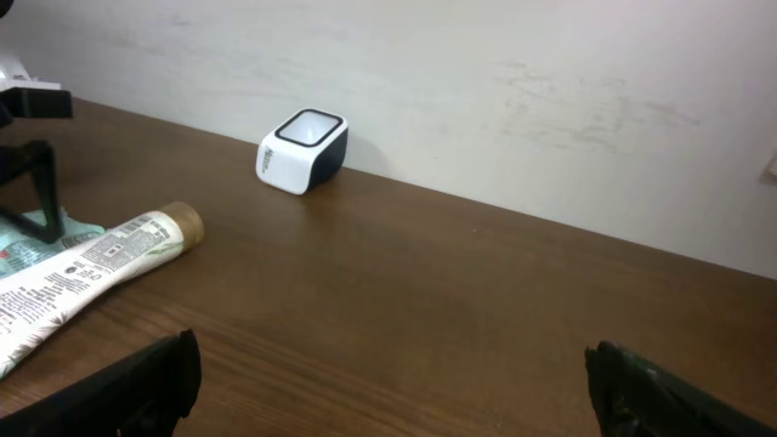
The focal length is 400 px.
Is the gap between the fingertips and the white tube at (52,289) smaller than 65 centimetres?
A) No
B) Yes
B
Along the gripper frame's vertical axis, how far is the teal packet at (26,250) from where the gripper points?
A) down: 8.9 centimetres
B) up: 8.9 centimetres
A
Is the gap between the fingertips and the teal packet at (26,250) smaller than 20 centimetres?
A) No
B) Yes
A
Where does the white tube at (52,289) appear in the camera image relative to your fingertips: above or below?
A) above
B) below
A
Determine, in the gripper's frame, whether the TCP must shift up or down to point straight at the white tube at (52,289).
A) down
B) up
A
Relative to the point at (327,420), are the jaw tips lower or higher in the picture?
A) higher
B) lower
A
